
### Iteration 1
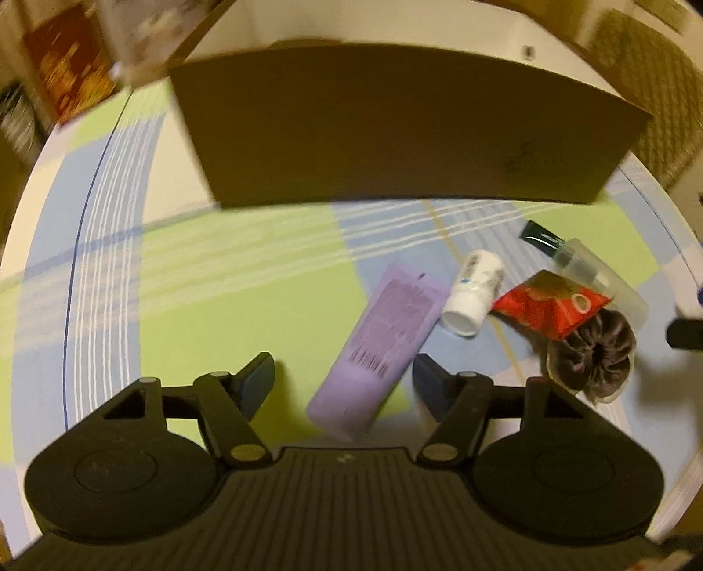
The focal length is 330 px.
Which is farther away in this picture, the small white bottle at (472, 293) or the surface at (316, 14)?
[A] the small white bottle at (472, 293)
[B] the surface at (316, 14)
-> [B]
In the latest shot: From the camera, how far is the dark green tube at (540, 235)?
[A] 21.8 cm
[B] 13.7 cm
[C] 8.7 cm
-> [A]
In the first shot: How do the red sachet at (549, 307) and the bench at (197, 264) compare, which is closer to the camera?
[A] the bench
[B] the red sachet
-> [B]

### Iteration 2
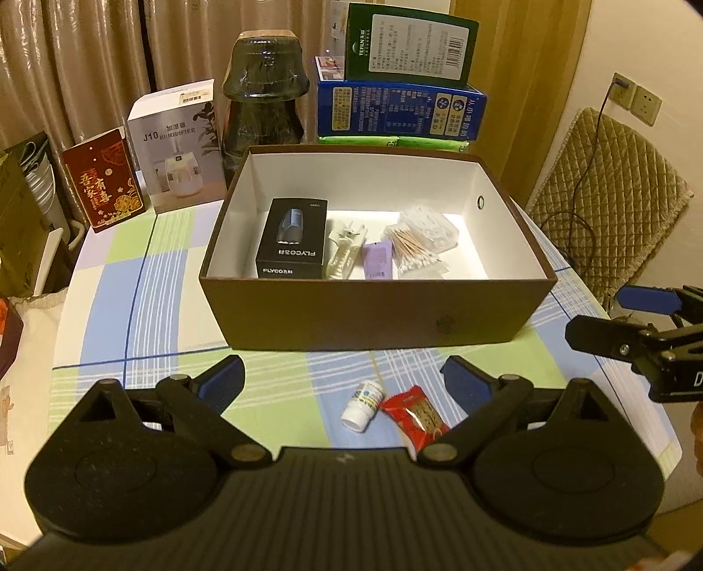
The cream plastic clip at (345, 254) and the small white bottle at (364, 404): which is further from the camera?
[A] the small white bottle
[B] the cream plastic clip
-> [B]
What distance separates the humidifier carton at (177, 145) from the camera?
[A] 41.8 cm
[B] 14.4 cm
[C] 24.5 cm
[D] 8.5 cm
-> [A]
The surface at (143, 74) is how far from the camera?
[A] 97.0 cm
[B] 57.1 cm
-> [A]
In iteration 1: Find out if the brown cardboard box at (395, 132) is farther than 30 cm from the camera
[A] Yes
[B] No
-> [B]
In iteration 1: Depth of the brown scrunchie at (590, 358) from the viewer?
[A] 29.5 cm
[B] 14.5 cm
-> [B]
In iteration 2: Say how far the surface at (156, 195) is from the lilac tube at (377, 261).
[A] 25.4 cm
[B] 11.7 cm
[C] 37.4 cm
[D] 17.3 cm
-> [C]
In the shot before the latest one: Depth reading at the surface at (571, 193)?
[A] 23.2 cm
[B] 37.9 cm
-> [A]
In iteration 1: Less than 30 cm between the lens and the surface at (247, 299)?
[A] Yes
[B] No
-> [A]
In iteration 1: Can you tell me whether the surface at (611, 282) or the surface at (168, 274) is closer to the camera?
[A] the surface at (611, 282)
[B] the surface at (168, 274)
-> [A]
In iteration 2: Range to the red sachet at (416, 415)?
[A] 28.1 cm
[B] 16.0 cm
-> [A]
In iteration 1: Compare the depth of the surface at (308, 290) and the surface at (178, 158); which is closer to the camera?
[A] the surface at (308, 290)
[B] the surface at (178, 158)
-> [A]
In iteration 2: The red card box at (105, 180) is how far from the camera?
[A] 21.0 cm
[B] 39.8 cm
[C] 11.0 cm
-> [B]
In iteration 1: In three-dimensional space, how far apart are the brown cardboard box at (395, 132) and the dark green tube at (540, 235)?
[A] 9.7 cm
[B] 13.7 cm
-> [B]
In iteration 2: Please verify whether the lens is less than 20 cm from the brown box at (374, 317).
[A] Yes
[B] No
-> [B]
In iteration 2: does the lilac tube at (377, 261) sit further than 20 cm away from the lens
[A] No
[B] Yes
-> [B]
